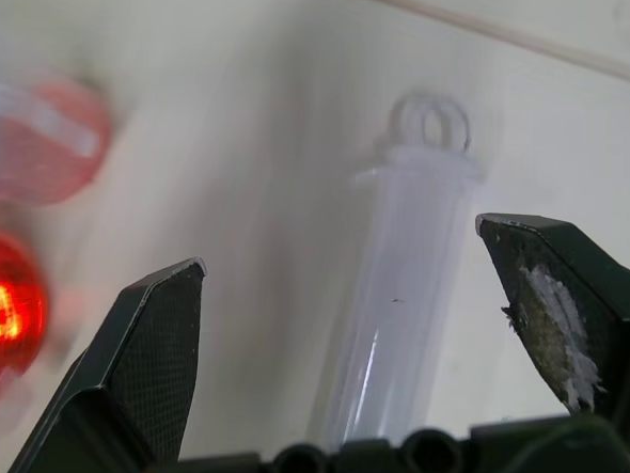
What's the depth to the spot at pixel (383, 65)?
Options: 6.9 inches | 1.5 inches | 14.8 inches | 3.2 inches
6.9 inches
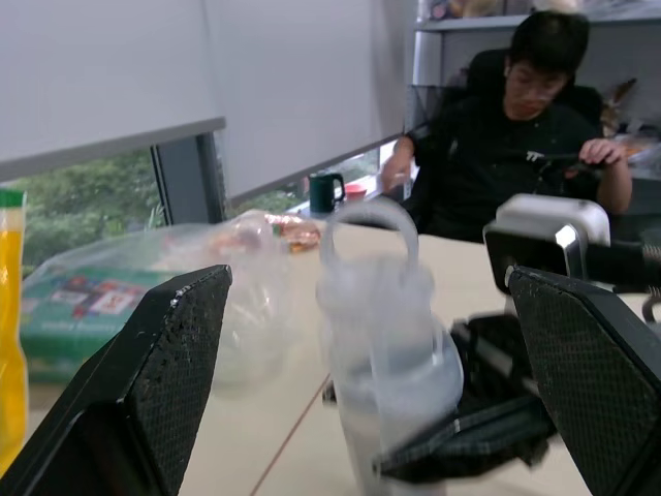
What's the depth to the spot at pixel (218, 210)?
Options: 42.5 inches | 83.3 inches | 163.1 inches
42.5 inches
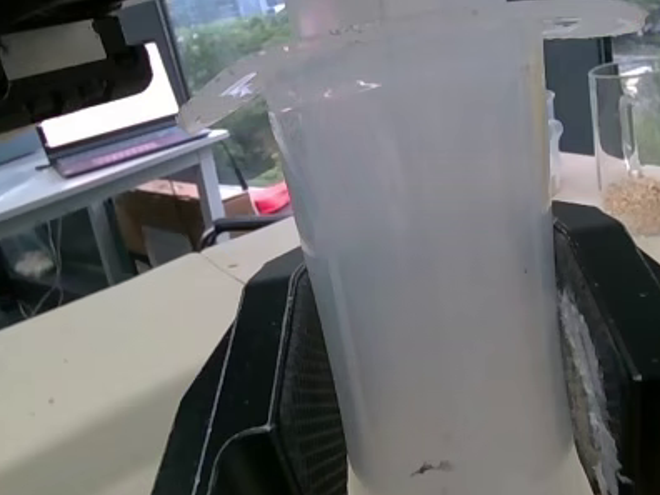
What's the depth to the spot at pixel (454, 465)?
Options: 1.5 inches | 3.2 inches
3.2 inches
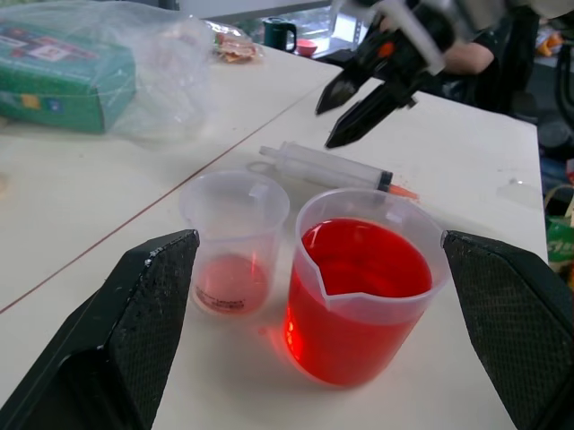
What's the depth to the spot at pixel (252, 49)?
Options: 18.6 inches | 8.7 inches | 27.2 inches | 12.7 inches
27.2 inches
